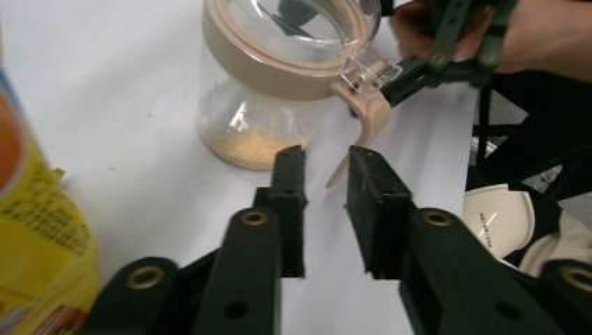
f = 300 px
Quick one: depth of pixel (370, 247)? No need to be exact. Answer in a sentence.
Answer: The distance from the camera to pixel (370, 247) comes out to 0.08 m.
Quick one: depth of the shoe @ (503, 215)? No need to be exact. Answer in a sentence.
Answer: The distance from the camera to the shoe @ (503, 215) comes out to 0.26 m.
Quick one: depth of the tan latch handle @ (370, 119)? No need to be exact. Answer in a sentence.
Answer: The distance from the camera to the tan latch handle @ (370, 119) comes out to 0.14 m.
Quick one: depth of the little grain @ (254, 147)? No need to be exact. Answer in a sentence.
Answer: The distance from the camera to the little grain @ (254, 147) comes out to 0.18 m.
Quick one: depth of pixel (429, 251)? No need to be exact. Answer in a sentence.
Answer: The distance from the camera to pixel (429, 251) comes out to 0.06 m.
